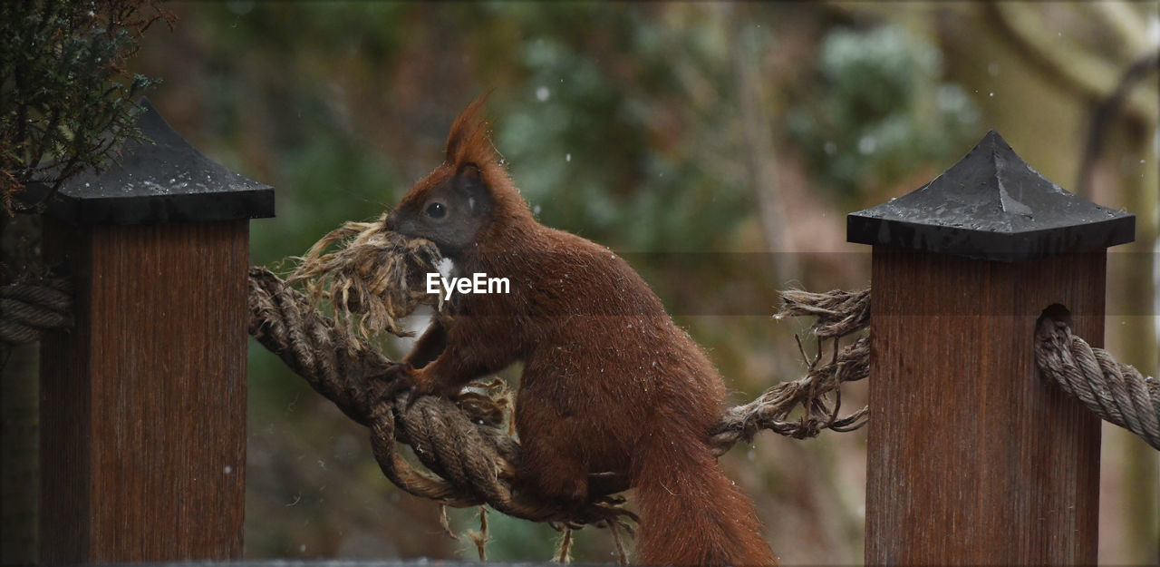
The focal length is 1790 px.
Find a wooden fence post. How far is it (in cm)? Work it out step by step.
Pixel: (148, 359)
Edges: (133, 558), (154, 108)
Size in pixels = √((154 − 133)² + (558 − 108)²) = 450 px
Physical size ≈ 18.7 cm
Depth = focal length × physical size / size in pixels = 1790 × 18.7 / 450 = 74.4 cm
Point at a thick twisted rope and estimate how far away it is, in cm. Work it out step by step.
Pixel: (481, 416)
Edges: (249, 327), (857, 425)
Size in pixels = √((857 − 249)² + (425 − 327)²) = 616 px
Physical size ≈ 27.3 cm
Depth = focal length × physical size / size in pixels = 1790 × 27.3 / 616 = 79.3 cm
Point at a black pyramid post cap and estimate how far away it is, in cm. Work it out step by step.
Pixel: (992, 211)
Edges: (850, 214), (1134, 216)
Size in pixels = √((1134 − 850)² + (216 − 214)²) = 284 px
Physical size ≈ 11.0 cm
Depth = focal length × physical size / size in pixels = 1790 × 11.0 / 284 = 69.3 cm
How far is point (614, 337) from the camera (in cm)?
76.9
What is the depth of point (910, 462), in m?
0.702
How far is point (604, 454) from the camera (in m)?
0.768
